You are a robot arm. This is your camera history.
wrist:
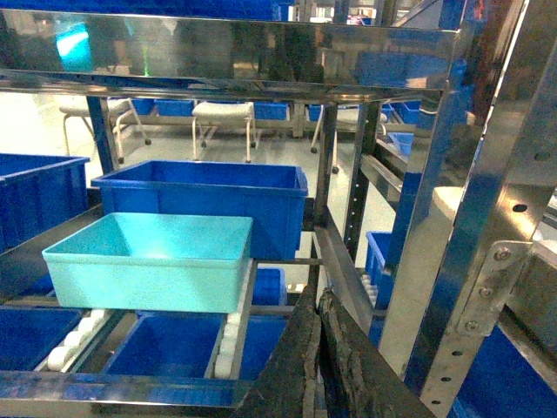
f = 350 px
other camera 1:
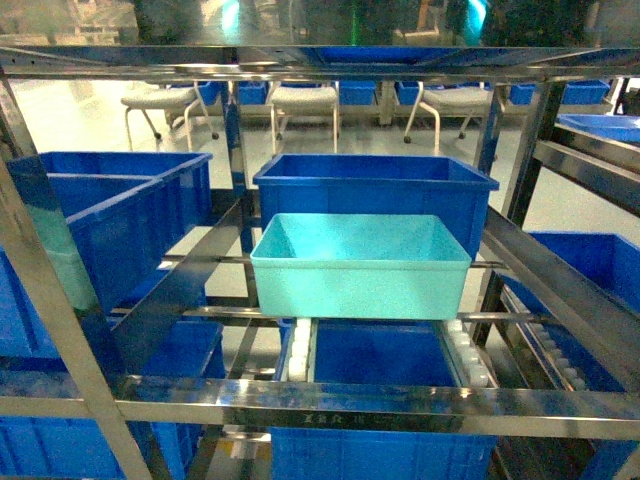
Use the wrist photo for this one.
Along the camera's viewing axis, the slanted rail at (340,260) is 76.0 centimetres out.
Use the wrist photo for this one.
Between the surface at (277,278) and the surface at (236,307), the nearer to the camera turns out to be the surface at (236,307).
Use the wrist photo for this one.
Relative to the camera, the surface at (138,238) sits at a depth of 80.0 centimetres.
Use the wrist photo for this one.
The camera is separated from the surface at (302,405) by 6.1 centimetres.
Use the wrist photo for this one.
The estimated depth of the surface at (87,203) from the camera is 116.3 centimetres.
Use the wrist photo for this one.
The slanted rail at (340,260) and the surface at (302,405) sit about 71.1 centimetres from each other.
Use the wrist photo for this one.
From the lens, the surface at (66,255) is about 55.8 centimetres away.
